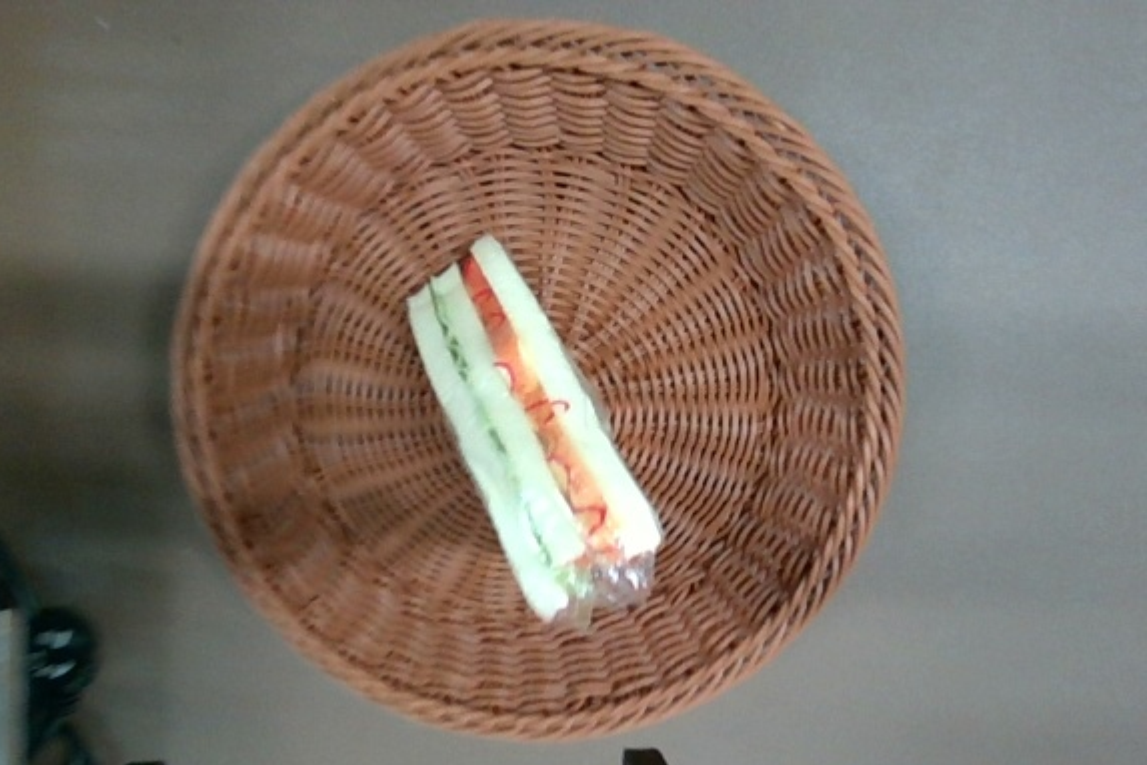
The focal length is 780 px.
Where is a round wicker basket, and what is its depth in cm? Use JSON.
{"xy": [309, 303], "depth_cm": 34.1}
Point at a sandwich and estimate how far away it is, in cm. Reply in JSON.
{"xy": [535, 451], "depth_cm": 26.9}
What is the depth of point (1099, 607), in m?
0.393
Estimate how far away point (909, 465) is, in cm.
37.2
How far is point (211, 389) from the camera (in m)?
0.319
